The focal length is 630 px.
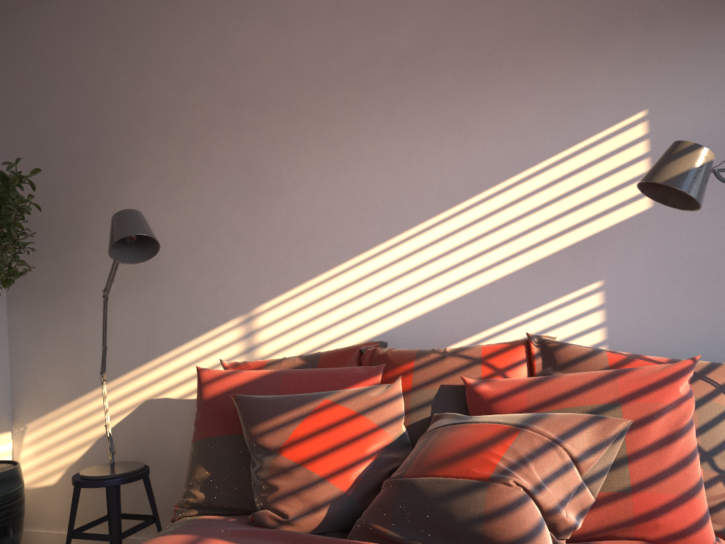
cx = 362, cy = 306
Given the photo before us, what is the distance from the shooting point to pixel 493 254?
260 cm

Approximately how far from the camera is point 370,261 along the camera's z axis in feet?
9.10

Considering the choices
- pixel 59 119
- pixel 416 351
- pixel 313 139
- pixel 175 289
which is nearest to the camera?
pixel 416 351

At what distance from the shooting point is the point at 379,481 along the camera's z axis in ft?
6.27

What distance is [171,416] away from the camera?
3.12 metres

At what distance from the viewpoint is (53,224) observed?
3.36 metres

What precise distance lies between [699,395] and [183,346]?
224 cm

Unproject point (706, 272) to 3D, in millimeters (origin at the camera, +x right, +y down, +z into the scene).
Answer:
(1284, -128, 2342)

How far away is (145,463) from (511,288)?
201 centimetres

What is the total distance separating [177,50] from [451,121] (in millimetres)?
1450

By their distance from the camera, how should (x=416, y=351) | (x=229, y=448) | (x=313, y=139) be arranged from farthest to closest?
(x=313, y=139) → (x=416, y=351) → (x=229, y=448)

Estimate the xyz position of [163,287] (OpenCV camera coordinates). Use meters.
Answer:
(-0.99, -0.09, 3.13)

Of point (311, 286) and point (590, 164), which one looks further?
point (311, 286)

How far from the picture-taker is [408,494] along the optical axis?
1674 millimetres

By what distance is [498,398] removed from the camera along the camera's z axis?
206 cm

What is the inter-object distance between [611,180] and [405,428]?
1261mm

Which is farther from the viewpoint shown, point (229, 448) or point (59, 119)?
point (59, 119)

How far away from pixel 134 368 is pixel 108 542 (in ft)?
3.00

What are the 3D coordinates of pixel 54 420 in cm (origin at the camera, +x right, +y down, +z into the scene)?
(-165, 61, 336)

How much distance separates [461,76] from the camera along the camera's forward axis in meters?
2.64

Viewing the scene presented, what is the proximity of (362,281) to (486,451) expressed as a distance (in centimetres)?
128

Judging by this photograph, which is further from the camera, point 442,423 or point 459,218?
point 459,218

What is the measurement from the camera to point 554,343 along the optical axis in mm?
2313
